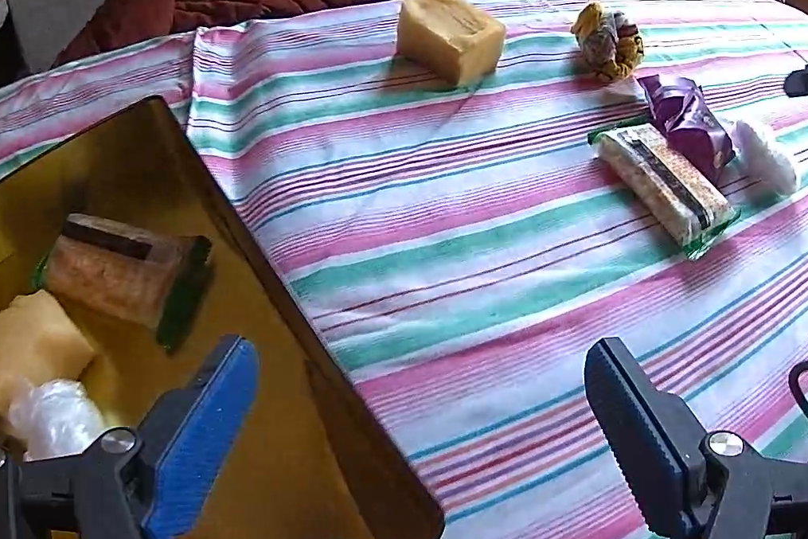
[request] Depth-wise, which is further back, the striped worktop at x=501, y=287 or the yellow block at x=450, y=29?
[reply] the yellow block
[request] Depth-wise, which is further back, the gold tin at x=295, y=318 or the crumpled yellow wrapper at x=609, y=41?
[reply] the crumpled yellow wrapper
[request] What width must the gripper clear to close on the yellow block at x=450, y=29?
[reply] about 8.5 cm
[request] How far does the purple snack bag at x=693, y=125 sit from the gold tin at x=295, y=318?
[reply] about 27.8 cm
